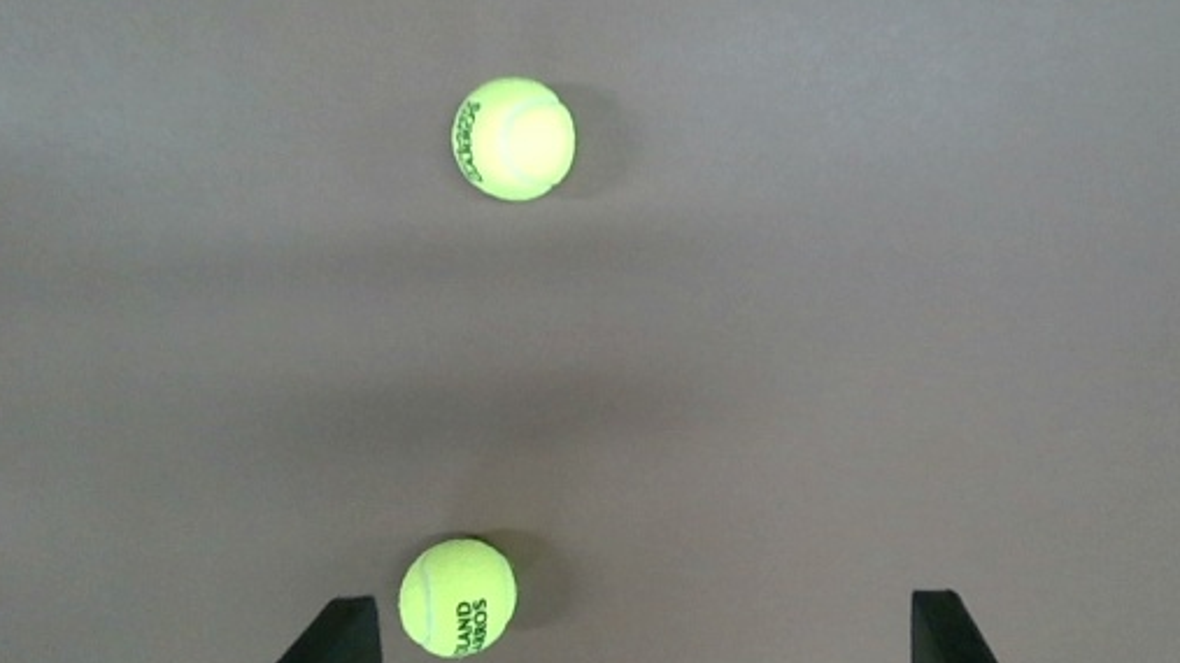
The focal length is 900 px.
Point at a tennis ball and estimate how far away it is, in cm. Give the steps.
Position in the image: (459, 592)
Edges: (418, 558), (497, 637)
Apparent size = sqrt((497 - 418)^2 + (637 - 558)^2) = 112 px
Real size ≈ 6.5 cm
Distance from the camera = focal length * real size / apparent size = 900 * 6.5 / 112 = 52.2 cm
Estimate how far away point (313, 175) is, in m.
0.533
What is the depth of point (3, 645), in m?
0.574
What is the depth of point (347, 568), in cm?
57.1
